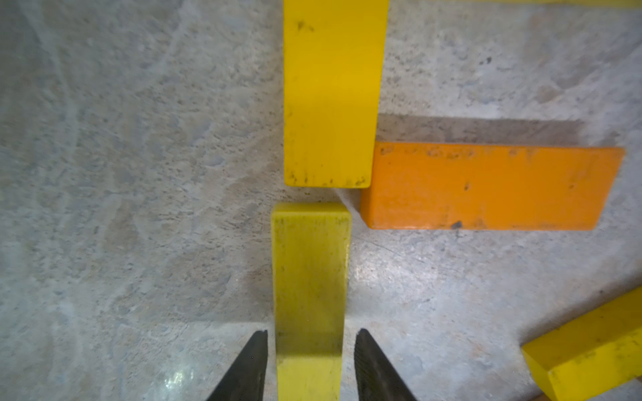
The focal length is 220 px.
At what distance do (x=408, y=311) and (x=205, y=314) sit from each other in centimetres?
9.2

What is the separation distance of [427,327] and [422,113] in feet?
0.296

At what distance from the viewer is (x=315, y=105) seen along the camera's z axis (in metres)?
0.066

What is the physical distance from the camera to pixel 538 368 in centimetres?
10.5

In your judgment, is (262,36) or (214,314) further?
(214,314)

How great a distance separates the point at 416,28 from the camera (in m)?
0.074

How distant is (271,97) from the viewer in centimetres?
7.7

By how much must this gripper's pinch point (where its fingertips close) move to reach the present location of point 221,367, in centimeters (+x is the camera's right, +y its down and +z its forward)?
(-4.4, 2.2, 1.4)

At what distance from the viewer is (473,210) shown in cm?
7.8

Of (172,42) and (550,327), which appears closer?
(172,42)

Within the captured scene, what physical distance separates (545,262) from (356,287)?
84 mm

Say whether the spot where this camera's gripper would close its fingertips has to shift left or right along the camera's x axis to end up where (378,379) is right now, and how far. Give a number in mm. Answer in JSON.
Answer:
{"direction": "right", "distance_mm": 20}

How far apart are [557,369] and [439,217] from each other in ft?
0.307

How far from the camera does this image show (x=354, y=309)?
0.103 metres

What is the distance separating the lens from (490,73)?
0.256 ft

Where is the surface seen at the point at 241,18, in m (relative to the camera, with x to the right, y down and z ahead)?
(-0.022, -0.057, 0.071)

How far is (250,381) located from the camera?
0.072 meters

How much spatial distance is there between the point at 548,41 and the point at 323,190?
0.293ft

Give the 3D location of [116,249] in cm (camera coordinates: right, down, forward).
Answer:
(-7.9, 1.5, 9.1)

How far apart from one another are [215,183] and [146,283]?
5.3 cm

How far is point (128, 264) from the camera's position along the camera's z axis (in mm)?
93

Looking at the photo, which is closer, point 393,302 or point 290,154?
point 290,154

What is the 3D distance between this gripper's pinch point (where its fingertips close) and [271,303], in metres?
0.022

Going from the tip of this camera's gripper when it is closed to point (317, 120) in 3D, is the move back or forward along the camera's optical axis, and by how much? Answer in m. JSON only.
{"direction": "back", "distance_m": 0.028}

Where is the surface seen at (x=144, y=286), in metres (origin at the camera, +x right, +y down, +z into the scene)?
(-0.072, 0.030, 0.096)
